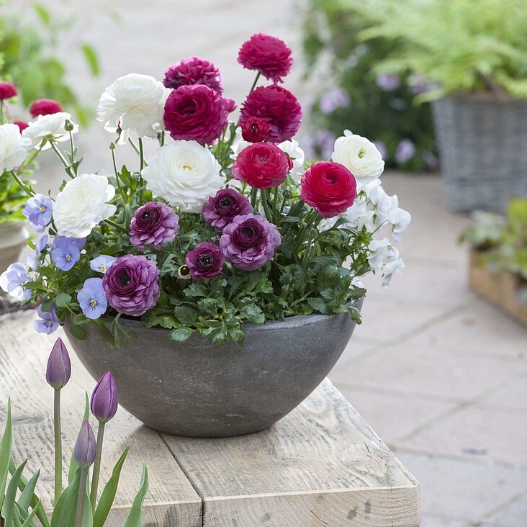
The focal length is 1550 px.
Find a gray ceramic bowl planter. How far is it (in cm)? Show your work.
Location: (218, 374)
Edge pixels: (95, 376), (337, 360)
Apparent span = √((337 − 95)² + (376 − 360)²) = 243 px
Real span ≈ 23.6 cm
Distance from the camera = focal length × real span ÷ apparent span = 1550 × 23.6 ÷ 243 = 150.5 cm
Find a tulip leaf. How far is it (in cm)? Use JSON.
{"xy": [3, 463], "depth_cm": 141.5}
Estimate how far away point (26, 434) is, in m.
1.62
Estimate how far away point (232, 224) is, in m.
1.43
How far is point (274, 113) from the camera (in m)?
1.47
